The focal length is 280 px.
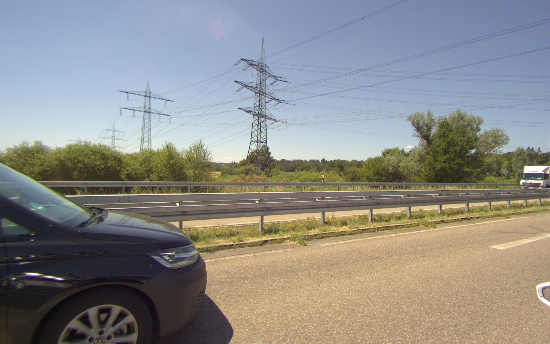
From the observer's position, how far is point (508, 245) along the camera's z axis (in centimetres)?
627

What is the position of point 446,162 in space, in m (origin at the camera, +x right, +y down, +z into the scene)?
(30.26, -2.02, 50.47)

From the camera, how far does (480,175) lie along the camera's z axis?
55764 millimetres

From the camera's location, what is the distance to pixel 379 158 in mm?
56761

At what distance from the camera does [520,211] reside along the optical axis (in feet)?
40.7

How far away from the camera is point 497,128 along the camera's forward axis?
52.5 meters

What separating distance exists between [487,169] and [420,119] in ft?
50.9

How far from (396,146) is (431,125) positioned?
13.7m

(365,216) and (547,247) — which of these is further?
(365,216)

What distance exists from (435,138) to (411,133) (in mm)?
8172

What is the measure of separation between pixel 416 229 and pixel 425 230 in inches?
10.4

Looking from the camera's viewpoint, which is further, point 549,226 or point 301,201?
point 549,226

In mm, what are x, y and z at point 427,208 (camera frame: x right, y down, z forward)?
(6527, 1433, 12216)

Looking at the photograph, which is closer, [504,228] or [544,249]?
[544,249]

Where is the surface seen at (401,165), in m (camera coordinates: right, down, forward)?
(24.10, -1.53, 54.78)

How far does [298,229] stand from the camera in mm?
6976

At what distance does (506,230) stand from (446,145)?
1980 inches

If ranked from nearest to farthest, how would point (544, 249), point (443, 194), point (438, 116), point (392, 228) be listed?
point (544, 249) < point (392, 228) < point (443, 194) < point (438, 116)

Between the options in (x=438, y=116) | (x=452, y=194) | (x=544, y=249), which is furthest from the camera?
(x=438, y=116)

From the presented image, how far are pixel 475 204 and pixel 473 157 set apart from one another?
47.9 meters

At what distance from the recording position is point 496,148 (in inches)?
2246

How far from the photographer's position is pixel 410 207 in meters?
11.9

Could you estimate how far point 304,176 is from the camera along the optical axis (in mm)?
48944
